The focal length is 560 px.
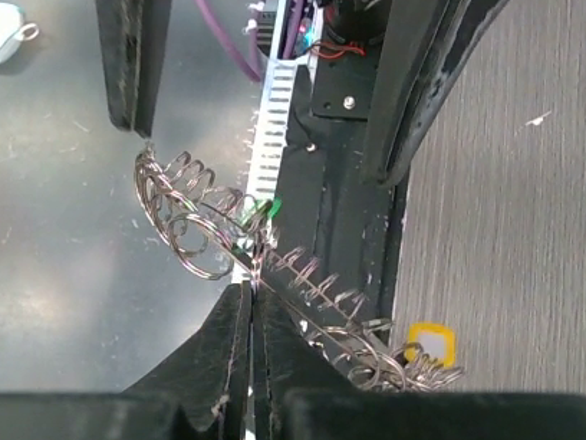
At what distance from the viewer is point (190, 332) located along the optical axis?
483 mm

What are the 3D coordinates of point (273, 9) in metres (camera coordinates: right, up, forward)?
(-0.019, 0.204, 0.547)

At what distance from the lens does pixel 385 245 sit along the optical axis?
48.0 cm

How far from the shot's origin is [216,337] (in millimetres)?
103

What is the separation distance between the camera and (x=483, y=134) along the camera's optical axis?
0.488 metres

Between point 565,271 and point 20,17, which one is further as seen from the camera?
point 20,17

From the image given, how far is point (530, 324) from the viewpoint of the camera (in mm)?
446

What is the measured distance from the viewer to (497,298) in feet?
1.492

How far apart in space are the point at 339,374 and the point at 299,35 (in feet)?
1.630

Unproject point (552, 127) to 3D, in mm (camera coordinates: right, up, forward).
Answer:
(216, 77, 480)

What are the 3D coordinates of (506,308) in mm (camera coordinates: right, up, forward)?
(168, -70, 452)

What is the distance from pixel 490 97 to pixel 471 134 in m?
0.038

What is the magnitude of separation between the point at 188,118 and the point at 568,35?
34.4cm

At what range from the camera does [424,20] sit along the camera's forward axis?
0.108 metres

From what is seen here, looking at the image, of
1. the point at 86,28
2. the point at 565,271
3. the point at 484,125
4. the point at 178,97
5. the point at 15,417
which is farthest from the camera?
the point at 86,28

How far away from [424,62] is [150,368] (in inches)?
17.01

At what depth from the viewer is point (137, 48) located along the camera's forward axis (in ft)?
0.354

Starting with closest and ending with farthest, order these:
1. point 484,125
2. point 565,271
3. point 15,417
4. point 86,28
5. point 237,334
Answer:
1. point 15,417
2. point 237,334
3. point 565,271
4. point 484,125
5. point 86,28

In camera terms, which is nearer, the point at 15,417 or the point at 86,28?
the point at 15,417

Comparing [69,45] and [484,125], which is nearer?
[484,125]

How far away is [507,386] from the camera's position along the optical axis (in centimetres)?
43.8

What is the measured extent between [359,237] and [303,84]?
15.3cm
